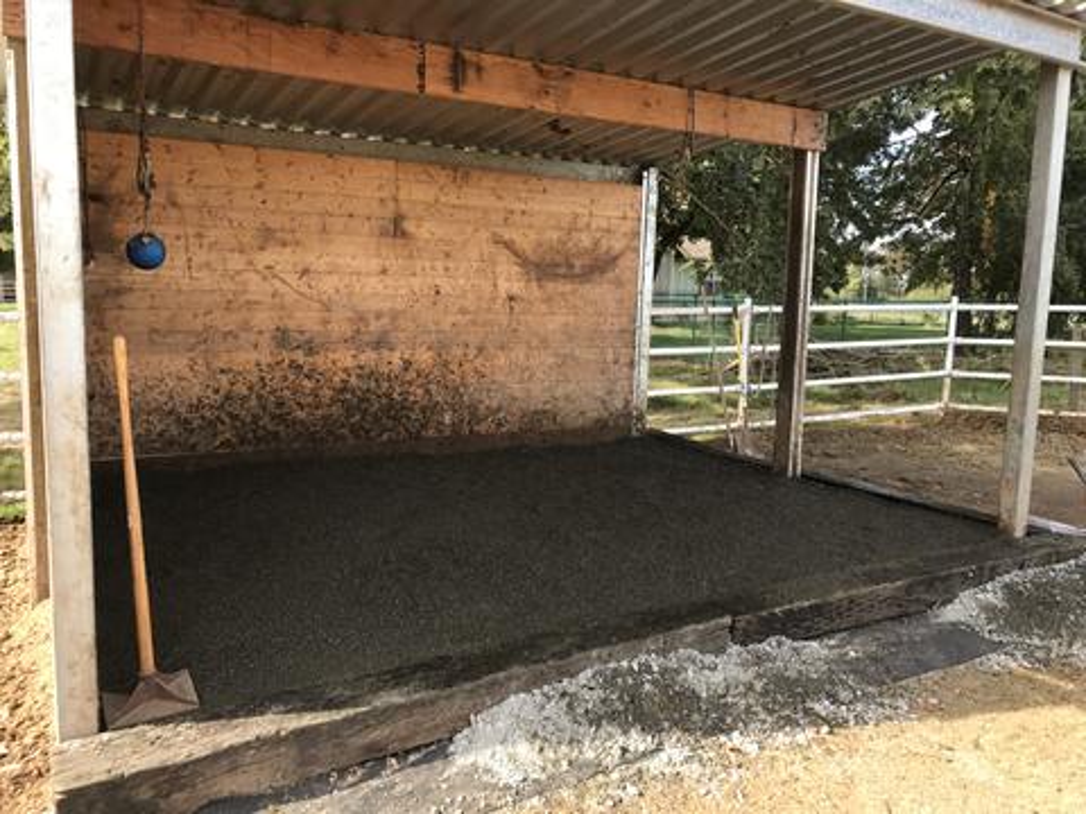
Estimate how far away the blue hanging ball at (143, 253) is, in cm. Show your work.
Edge pixels: (124, 251), (167, 251)
Physical size ≈ 19.5 cm
Size in pixels = 167 − 124 = 43 px
Focal length ≈ 810 px
Distance = focal length × physical size / size in pixels = 810 × 19.5 / 43 = 367.3 cm
